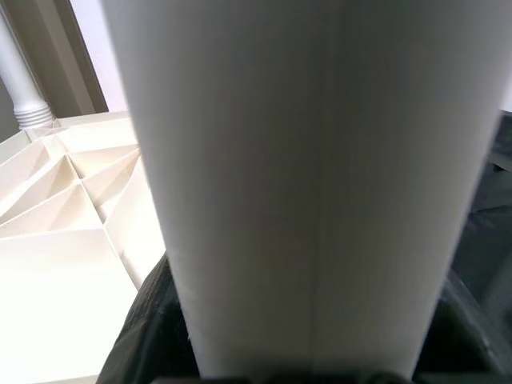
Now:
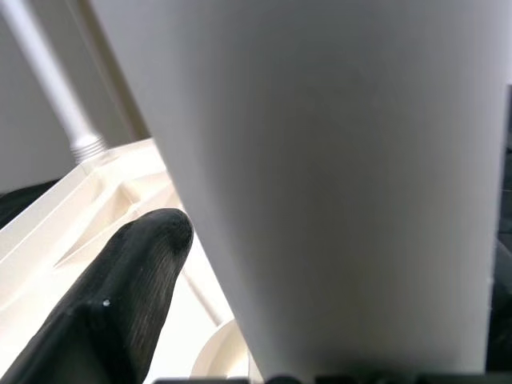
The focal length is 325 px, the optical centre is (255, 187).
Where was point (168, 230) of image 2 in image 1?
on the gripper
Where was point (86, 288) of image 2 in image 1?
on the gripper
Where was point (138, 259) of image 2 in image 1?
on the gripper
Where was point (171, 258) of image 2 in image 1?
on the gripper
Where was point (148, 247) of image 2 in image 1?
on the gripper
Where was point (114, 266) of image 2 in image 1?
on the gripper
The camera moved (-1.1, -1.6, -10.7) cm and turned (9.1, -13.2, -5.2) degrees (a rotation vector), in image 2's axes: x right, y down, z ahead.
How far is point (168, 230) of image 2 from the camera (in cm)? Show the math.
Match in image 1: it moves with the camera, so can't triangulate
Depth by eye ≈ 8.1 cm
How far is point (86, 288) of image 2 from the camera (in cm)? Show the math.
Match in image 1: it moves with the camera, so can't triangulate
Depth by eye ≈ 6.2 cm
